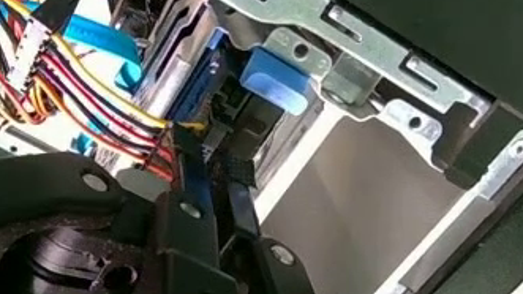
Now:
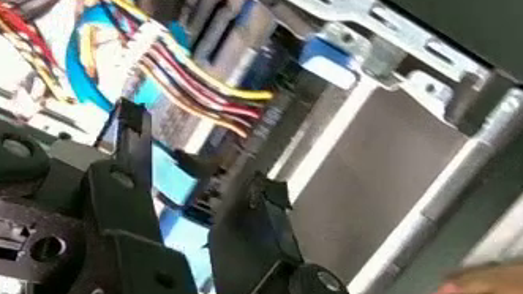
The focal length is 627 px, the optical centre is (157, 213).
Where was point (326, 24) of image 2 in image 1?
[271, 30]
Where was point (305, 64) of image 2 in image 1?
[246, 81]
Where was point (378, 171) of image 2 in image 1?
[368, 223]
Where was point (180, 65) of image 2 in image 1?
[77, 78]
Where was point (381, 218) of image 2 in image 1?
[364, 282]
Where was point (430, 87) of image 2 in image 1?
[415, 121]
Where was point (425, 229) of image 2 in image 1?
out of view
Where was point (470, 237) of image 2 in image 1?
out of view
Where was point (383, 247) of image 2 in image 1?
out of view
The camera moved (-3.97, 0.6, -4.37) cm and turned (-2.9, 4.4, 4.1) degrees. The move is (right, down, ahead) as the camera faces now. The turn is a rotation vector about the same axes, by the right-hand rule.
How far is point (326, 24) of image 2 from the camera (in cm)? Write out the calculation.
Match in image 1: (271, 30)
Lens distortion: small
With the camera's turn undone = (271, 30) rotated by (2.9, -4.4, -4.1) degrees = (209, -9)
Disparity in x = 209 - 326 = -117 px
Pixels from centre = 209 - 157 = 52 px
Depth = (focal length · move right - pixels from centre · move ahead) / disparity = (627 · (-3.97) - 52 · (-4.37)) / (-117) = (-2489.19 - (-227.24)) / (-117) = -2261.95 / (-117) = 19.3 cm
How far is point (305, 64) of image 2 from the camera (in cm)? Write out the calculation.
Match in image 1: (246, 81)
Lens distortion: small
With the camera's turn undone = (246, 81) rotated by (2.9, -4.4, -4.1) degrees = (187, 44)
Disparity in x = 187 - 305 = -118 px
Pixels from centre = 187 - 157 = 30 px
Depth = (focal length · move right - pixels from centre · move ahead) / disparity = (627 · (-3.97) - 30 · (-4.37)) / (-118) = (-2489.19 - (-131.1)) / (-118) = -2358.09 / (-118) = 20.0 cm
